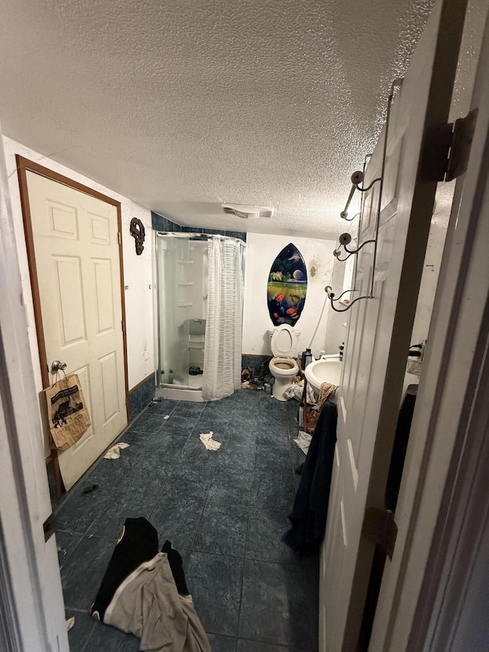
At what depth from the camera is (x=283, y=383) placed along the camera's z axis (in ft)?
10.6

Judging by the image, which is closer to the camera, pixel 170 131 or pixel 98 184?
pixel 170 131

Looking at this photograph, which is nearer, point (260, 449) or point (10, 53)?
point (10, 53)

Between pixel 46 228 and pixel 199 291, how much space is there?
6.19ft

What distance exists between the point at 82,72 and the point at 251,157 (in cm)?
74

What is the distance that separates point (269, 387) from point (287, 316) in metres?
1.05

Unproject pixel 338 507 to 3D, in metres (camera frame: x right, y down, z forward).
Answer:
(0.35, 0.68, 0.94)

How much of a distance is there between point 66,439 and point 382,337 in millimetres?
1962

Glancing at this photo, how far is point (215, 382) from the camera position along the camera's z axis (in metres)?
3.07

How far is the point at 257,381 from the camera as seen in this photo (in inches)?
140

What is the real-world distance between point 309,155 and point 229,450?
2.25m

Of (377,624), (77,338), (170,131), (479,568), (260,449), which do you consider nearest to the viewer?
(479,568)

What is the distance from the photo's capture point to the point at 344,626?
25.3 inches

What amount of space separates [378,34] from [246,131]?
0.57 metres

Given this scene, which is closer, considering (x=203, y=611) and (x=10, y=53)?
(x=10, y=53)

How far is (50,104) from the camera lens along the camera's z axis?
0.94 m

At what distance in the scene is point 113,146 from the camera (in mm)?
1256

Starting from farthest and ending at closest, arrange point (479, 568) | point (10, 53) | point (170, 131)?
point (170, 131) > point (10, 53) > point (479, 568)

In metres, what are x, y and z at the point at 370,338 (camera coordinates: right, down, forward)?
(0.35, 0.03, 0.69)

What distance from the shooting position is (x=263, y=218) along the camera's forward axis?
102 inches

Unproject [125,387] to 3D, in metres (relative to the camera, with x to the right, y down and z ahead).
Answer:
(-1.14, 0.60, 2.41)

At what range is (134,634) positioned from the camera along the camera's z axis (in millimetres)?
1079

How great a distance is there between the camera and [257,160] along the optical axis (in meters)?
1.31
